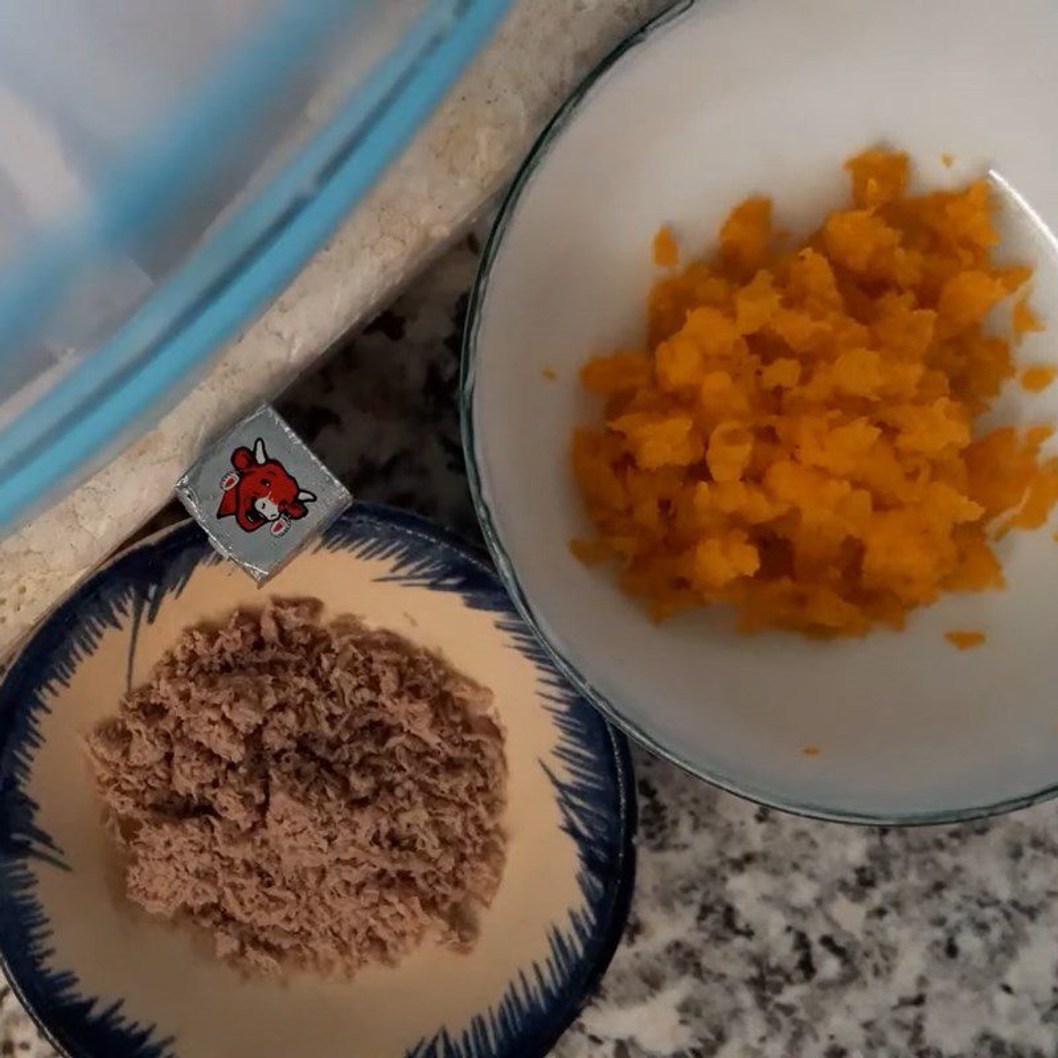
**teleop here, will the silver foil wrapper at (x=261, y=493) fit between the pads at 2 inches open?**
yep

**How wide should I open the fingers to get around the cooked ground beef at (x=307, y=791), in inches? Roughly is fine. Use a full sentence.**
The breadth of the cooked ground beef at (x=307, y=791) is about 4 inches.

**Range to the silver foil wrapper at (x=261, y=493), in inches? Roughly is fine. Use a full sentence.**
The range from the camera to the silver foil wrapper at (x=261, y=493) is 17 inches.

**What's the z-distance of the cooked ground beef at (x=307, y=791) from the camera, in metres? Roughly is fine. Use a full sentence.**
The camera is separated from the cooked ground beef at (x=307, y=791) by 0.46 metres.

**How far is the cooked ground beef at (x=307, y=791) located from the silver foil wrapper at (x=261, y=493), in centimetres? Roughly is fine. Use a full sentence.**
Taking depth into account, the cooked ground beef at (x=307, y=791) and the silver foil wrapper at (x=261, y=493) are 7 centimetres apart.

